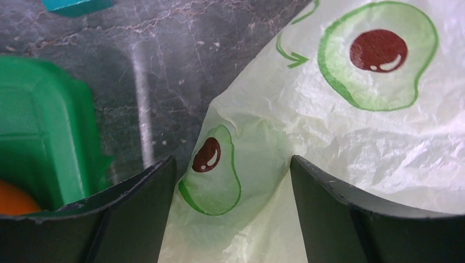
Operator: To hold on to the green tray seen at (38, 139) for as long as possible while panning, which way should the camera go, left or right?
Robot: left
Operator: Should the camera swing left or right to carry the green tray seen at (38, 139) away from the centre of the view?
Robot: right
